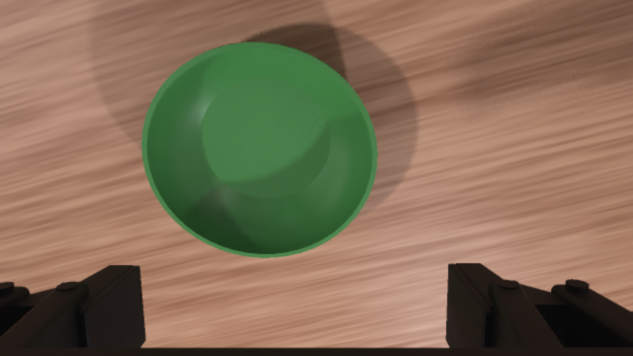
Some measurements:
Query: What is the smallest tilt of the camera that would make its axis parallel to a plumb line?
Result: ~27 degrees.
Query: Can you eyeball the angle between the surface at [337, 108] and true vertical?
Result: ~49 degrees.
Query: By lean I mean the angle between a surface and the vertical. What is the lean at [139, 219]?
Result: ~90 degrees.
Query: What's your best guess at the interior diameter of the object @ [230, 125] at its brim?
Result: ~12.1 cm.
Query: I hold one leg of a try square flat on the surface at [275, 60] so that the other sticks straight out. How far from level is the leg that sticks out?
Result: ~46 degrees.
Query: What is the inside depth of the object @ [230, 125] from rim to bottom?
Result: ~3.0 cm.
